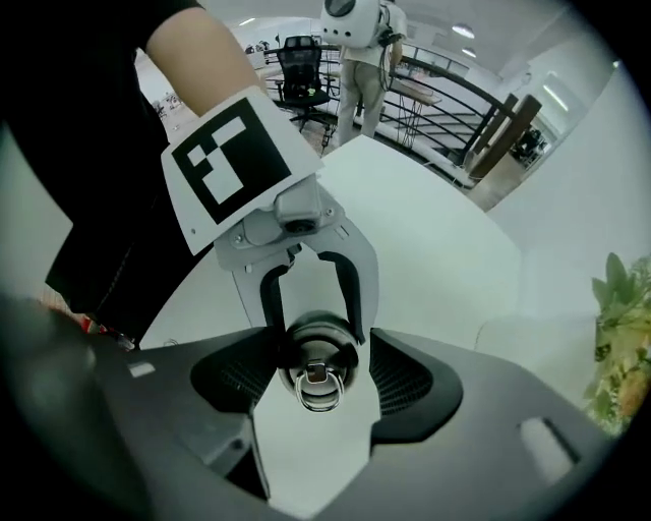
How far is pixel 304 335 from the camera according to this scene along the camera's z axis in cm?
8.7

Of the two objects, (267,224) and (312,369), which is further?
(267,224)

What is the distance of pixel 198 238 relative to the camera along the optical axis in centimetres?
7.8

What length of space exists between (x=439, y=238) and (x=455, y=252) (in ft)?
0.14

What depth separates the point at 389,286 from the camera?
22.9 centimetres

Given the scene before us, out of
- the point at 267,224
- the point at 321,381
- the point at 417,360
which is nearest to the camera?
the point at 417,360

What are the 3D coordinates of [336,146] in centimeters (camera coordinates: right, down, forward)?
(8.8, -106.9, 129.4)

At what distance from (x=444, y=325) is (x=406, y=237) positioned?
0.17 meters

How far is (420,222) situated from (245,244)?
299 millimetres

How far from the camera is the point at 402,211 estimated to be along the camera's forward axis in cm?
27.7

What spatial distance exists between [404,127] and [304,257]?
7.582 ft

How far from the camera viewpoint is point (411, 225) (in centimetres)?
26.6

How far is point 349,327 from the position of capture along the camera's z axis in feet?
0.40

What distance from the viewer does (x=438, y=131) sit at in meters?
1.54

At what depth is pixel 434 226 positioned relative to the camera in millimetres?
267

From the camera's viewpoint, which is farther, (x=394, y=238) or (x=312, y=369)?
(x=394, y=238)

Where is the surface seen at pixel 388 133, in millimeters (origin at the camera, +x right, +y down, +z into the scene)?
(722, -1454, 1459)

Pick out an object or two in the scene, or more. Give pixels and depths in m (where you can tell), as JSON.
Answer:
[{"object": "small ring", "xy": [315, 389]}, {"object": "person", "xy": [361, 61]}, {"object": "office chair", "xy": [303, 57]}, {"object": "lid", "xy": [317, 351], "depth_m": 0.083}]
